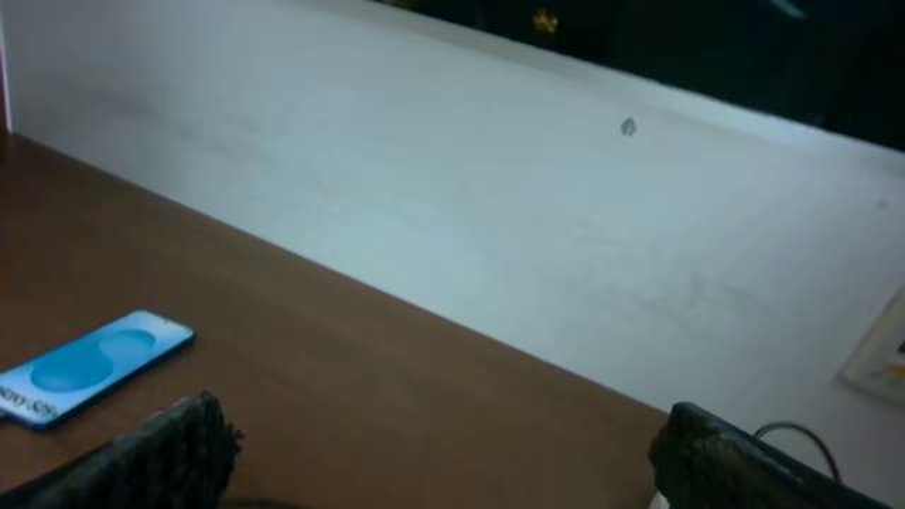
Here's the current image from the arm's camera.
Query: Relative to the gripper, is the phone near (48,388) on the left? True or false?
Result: True.
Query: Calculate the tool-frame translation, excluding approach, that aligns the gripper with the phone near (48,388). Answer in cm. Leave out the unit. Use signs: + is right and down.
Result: [-32.8, 18.3]
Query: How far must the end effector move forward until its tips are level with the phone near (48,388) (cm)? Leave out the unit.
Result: 21.8
